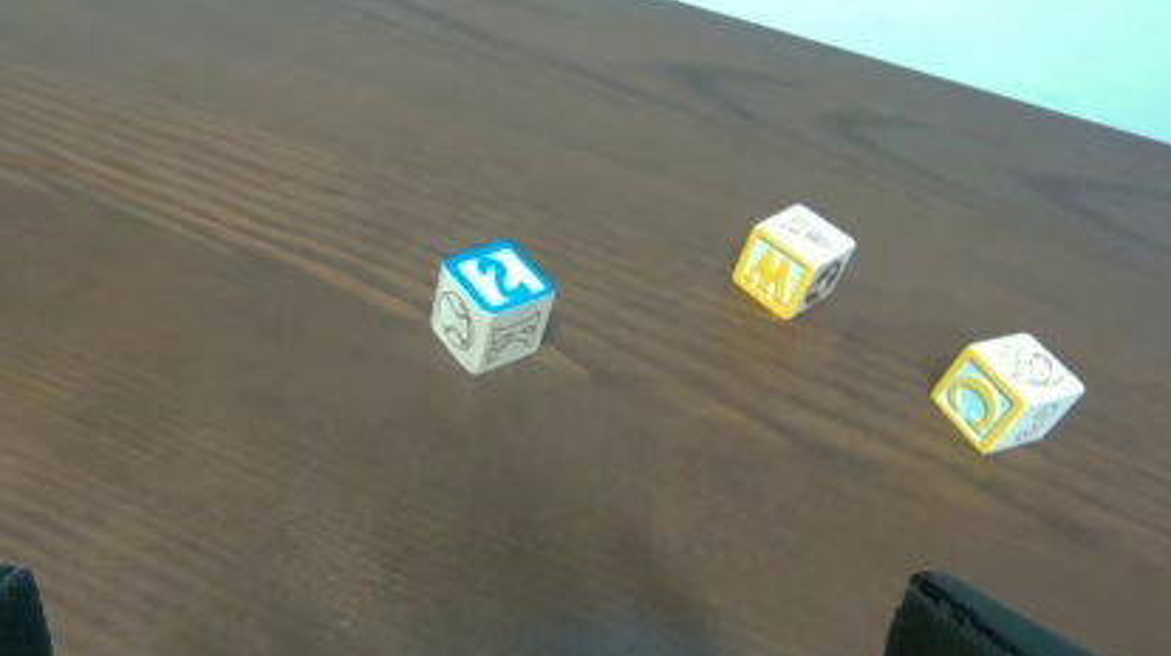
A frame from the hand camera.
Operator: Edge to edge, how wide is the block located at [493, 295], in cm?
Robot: Around 4.5 centimetres.
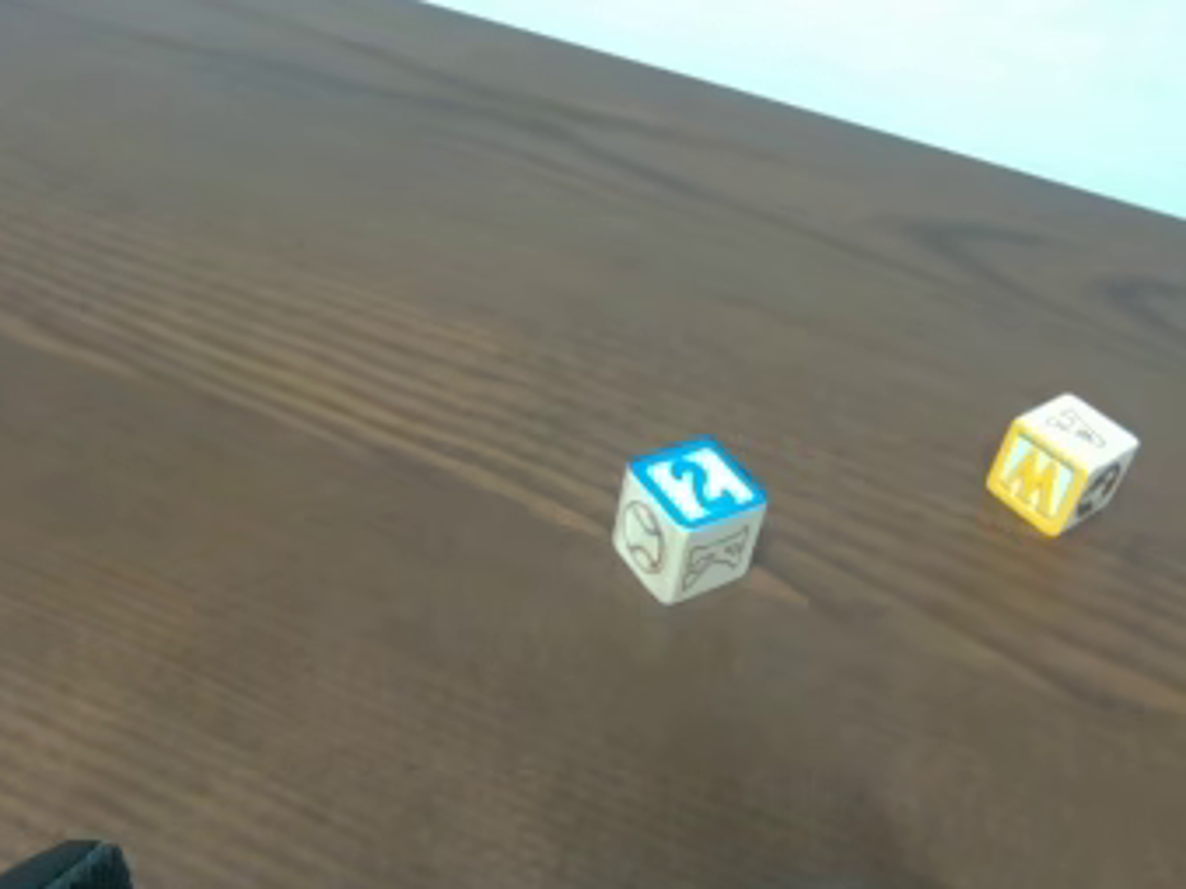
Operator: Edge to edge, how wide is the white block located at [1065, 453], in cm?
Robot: Around 4.0 centimetres.
